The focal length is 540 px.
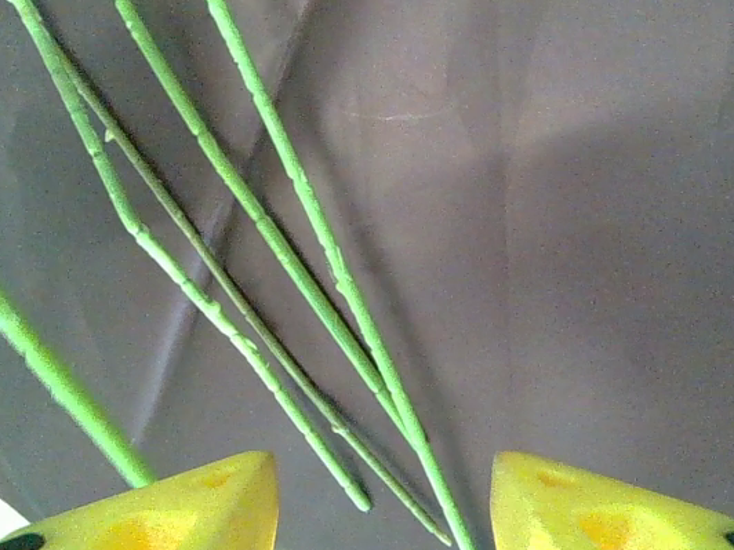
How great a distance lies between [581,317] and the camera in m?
0.167

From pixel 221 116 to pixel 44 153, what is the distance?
0.309 feet

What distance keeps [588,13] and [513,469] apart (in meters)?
0.119

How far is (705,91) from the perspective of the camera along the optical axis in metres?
0.135

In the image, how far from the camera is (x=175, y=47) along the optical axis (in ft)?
0.621

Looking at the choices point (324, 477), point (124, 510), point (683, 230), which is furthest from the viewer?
point (324, 477)

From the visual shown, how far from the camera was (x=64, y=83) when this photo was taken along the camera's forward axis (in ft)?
0.700

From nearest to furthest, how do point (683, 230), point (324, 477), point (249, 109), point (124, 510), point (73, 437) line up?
point (124, 510), point (683, 230), point (249, 109), point (324, 477), point (73, 437)

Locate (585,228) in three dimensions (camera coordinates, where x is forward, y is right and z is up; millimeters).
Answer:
(158, 64, 14)

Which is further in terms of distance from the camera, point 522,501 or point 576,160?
point 576,160

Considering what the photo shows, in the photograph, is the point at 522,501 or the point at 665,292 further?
the point at 665,292

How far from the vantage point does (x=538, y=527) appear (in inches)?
2.67

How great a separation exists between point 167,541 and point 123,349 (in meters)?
0.202

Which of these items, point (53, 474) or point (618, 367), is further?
point (53, 474)

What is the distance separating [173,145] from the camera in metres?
0.204

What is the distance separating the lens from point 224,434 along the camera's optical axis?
24.8 cm

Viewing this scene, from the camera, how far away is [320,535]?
0.248 metres

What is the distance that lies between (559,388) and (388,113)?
10.5cm

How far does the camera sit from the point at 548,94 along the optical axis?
14.9cm

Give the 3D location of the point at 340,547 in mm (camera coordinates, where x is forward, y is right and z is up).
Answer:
(245, -12, -124)

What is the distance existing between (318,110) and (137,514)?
0.448 ft

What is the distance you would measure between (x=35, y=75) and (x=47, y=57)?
0.011 metres

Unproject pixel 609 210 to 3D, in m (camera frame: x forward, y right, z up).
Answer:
(0.153, 0.070, 0.019)
